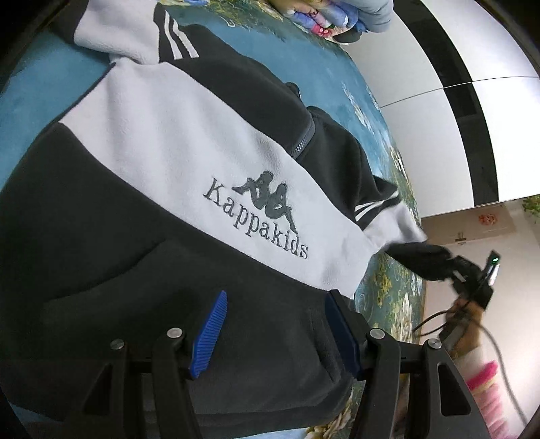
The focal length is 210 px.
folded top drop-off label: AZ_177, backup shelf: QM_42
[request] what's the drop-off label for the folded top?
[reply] AZ_177
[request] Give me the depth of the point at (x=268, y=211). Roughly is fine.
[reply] About 20 centimeters
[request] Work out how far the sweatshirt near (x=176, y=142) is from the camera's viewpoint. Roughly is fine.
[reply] About 14 centimeters
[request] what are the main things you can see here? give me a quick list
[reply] dark and light sweatshirt, patterned blue fabric, gripper fingers, a hand, white furniture
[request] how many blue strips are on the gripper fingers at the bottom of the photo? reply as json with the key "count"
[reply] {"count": 2}
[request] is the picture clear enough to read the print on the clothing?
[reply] yes, the print is sharp and easy to read, though the far right side is a bit blurry.
